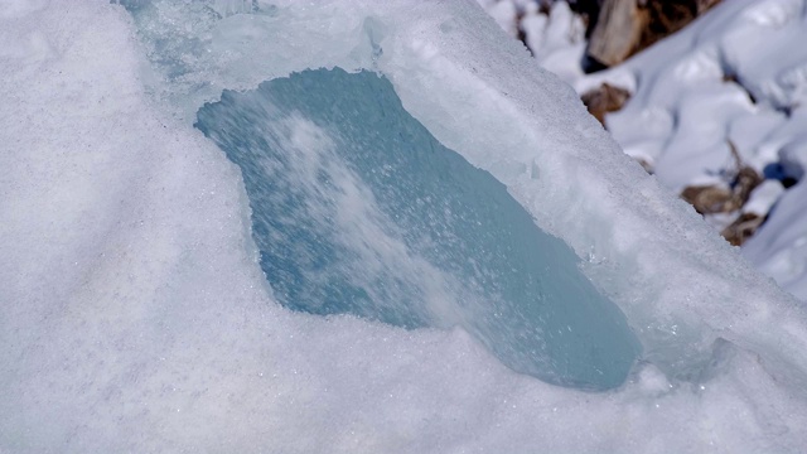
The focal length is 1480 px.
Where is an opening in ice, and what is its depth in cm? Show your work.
Position in the image: (409, 227)
Edges: (204, 106), (624, 371)
Apparent size = √((624 - 204)² + (371 - 106)²) = 497 px
Physical size ≈ 101.5 cm
Distance from the camera = focal length × physical size / apparent size = 1480 × 101.5 / 497 = 302.3 cm
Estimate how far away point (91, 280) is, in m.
2.846
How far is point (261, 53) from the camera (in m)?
3.122
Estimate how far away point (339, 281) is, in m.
2.935
